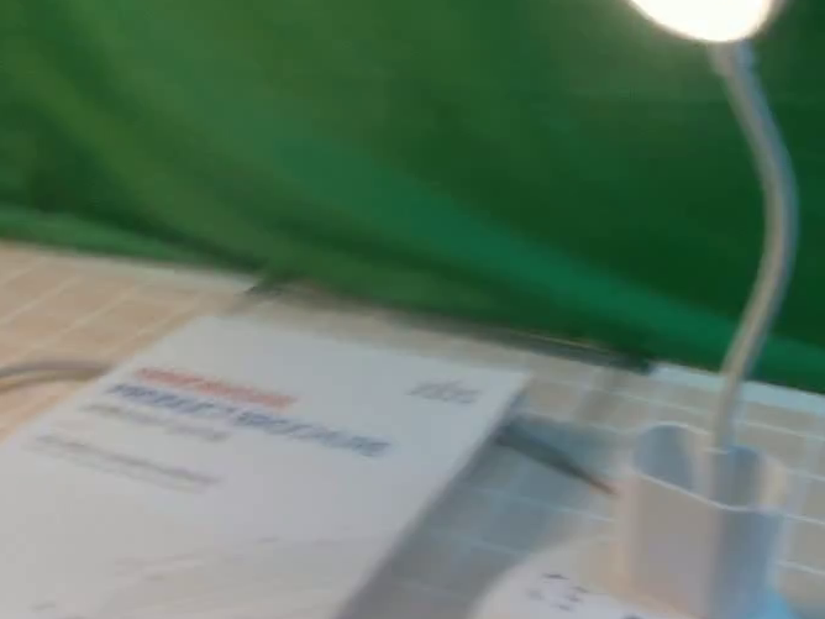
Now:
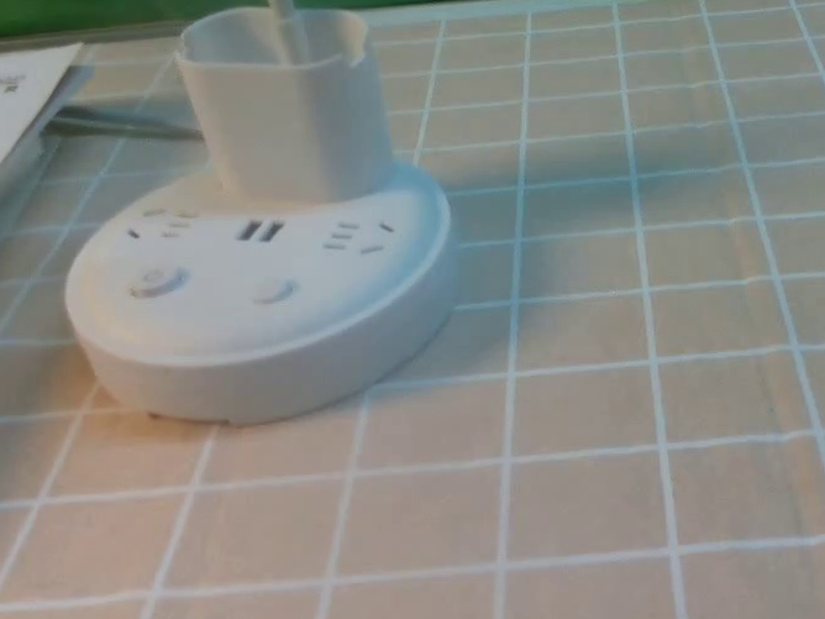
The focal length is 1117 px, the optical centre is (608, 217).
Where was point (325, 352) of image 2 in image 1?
out of view
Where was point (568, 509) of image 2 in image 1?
out of view
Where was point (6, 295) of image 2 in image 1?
[414, 598]
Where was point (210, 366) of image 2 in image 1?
out of view
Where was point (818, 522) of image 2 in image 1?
out of view
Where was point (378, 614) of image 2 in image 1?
out of view
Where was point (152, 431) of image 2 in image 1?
out of view
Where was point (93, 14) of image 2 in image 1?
[526, 322]
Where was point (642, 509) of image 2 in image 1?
out of view
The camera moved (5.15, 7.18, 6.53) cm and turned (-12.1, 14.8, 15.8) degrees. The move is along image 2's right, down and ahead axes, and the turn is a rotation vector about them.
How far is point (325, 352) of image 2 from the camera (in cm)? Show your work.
Same point in image 1: out of view, so can't triangulate
Estimated depth ≈ 36.1 cm
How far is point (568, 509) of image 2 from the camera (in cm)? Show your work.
Same point in image 1: out of view, so can't triangulate
Estimated depth ≈ 32.6 cm
